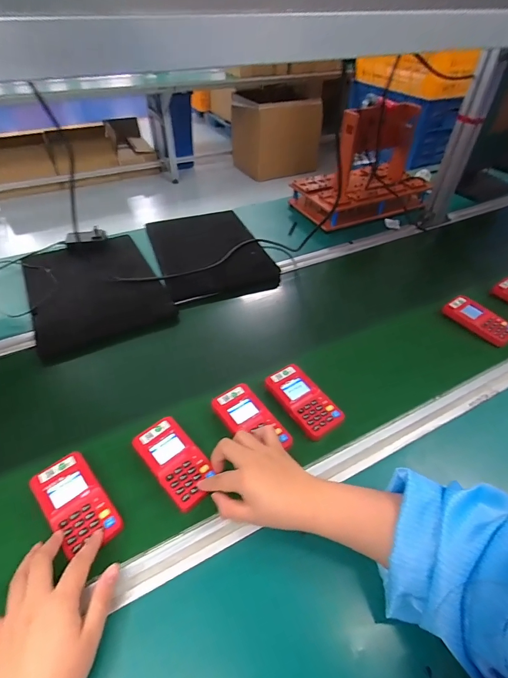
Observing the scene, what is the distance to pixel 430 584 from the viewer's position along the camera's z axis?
0.340 m

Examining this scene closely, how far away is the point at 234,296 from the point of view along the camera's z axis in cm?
73.7

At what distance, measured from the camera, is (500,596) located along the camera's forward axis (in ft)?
0.968

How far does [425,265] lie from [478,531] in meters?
0.865

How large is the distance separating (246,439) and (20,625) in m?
0.266

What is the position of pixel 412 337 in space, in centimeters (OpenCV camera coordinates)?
(48.9, -0.5, 111.7)

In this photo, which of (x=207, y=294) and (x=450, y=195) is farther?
(x=450, y=195)

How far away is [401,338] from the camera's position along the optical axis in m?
1.151

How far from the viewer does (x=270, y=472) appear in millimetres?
414

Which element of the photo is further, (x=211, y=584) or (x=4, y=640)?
(x=211, y=584)

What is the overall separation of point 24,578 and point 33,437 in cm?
33.8

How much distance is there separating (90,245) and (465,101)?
935 millimetres

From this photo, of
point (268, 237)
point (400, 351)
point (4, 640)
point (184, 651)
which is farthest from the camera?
point (400, 351)

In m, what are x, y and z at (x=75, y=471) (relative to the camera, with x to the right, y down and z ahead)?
(-0.224, 0.167, 0.454)

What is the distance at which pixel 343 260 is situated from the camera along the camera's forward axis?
4.019 ft

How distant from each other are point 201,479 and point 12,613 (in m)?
0.210

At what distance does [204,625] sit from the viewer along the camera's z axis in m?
0.407

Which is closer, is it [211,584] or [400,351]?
[211,584]

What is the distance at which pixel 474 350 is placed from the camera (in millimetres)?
882

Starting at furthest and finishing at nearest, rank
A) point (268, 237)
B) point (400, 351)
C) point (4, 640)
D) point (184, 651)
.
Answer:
point (400, 351) > point (268, 237) > point (184, 651) > point (4, 640)

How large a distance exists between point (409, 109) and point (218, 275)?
673mm

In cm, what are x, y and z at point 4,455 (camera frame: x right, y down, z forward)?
(-42.6, 19.9, 61.9)

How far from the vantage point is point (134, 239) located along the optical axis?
89.8cm
